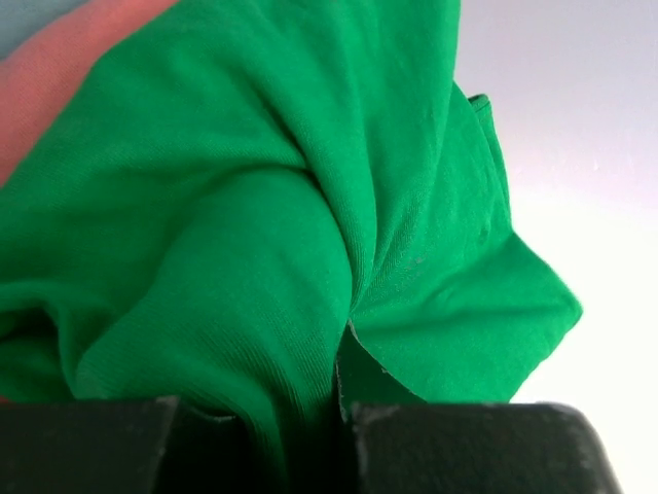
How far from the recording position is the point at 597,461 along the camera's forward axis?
0.031 metres

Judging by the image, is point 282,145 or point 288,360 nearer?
point 288,360

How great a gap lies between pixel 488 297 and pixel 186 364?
162 mm

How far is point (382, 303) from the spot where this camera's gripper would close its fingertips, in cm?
2.9

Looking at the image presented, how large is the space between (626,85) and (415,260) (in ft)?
0.680

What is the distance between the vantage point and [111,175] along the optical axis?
0.098 meters

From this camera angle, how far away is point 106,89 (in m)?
0.103

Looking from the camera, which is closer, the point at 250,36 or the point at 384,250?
the point at 250,36

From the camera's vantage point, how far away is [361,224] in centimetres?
11.9

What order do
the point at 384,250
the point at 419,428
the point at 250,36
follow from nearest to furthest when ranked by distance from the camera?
1. the point at 419,428
2. the point at 250,36
3. the point at 384,250

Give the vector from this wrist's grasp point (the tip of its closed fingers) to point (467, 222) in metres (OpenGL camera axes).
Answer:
(0.068, 0.037, -0.033)

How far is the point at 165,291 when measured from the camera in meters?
0.079

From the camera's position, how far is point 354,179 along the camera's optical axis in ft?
0.398

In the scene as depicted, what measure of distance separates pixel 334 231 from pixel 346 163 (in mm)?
23

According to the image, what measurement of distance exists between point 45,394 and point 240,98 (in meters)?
0.089

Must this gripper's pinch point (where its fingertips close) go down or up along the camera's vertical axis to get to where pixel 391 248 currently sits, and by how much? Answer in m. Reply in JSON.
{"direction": "up", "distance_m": 0.025}

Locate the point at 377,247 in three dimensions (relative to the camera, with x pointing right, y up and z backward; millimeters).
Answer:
(14, 1, -135)

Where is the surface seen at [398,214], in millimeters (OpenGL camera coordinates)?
(22, 12, -139)

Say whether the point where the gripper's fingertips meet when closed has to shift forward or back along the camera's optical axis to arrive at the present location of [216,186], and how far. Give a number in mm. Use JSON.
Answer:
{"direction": "back", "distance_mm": 42}

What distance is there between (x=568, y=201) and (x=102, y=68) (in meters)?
0.316

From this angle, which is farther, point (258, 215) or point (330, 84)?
point (330, 84)

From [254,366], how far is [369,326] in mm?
93

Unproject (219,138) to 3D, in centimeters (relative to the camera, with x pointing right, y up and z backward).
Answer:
(-3.1, 3.0, -10.7)

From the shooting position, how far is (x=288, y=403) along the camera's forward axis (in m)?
0.076

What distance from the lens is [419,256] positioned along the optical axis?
6.32 inches

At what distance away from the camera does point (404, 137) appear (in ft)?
0.472

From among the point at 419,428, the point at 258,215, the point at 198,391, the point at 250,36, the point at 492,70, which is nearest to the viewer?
the point at 419,428
